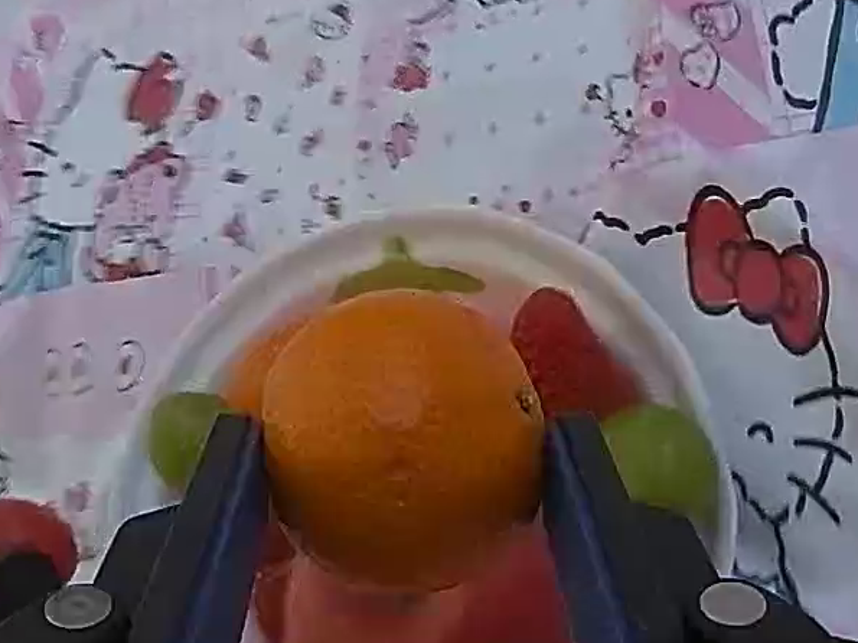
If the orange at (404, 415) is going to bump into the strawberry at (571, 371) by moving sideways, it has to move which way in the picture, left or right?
right
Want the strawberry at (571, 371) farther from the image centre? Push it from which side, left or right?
left
